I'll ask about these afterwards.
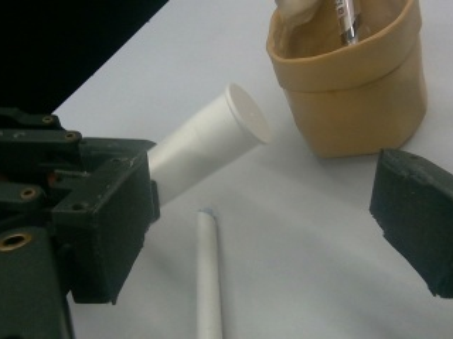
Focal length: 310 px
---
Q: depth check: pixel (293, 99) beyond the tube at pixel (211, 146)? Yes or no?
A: Yes
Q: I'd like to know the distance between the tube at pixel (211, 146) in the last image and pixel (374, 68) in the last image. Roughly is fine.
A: About 7 cm
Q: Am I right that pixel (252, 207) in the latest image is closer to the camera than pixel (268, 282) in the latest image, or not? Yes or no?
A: No
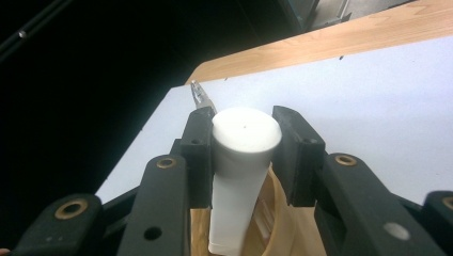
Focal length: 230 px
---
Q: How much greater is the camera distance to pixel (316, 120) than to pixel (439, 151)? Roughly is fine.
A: About 8 cm
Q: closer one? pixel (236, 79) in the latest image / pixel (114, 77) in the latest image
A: Pixel (236, 79) in the latest image
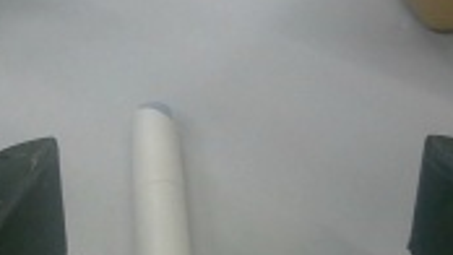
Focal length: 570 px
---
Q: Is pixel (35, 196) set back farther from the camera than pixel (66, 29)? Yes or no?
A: No
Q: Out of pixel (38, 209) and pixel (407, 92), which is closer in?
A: Pixel (38, 209)
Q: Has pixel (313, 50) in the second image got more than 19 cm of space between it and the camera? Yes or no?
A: Yes
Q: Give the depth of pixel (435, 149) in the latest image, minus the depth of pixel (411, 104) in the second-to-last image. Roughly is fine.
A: -9 cm
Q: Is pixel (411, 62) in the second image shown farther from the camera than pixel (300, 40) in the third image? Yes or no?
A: Yes
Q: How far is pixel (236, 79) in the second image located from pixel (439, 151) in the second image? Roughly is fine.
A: About 28 cm
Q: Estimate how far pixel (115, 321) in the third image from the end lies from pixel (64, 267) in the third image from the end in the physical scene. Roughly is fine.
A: About 14 cm
